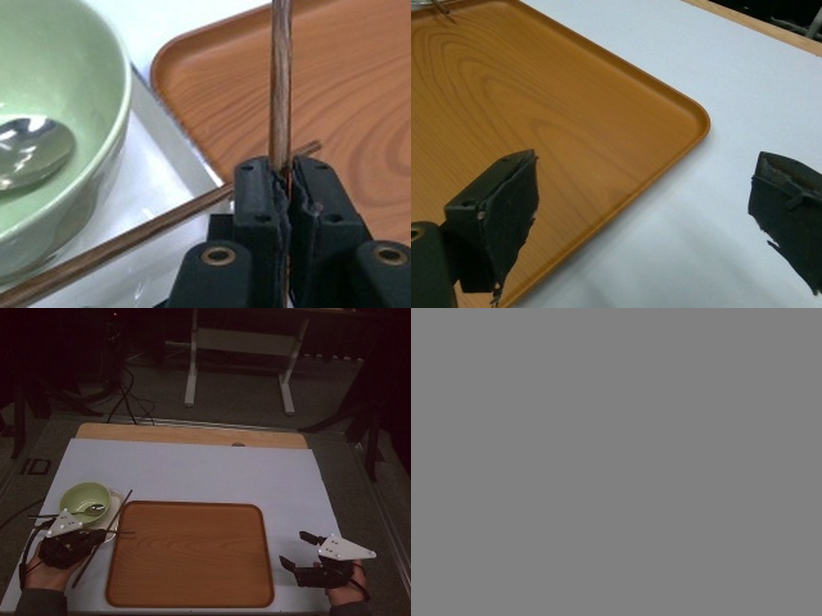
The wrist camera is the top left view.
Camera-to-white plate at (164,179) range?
18.7 centimetres
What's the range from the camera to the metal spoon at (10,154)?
17.0 centimetres
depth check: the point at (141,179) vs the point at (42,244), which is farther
the point at (141,179)
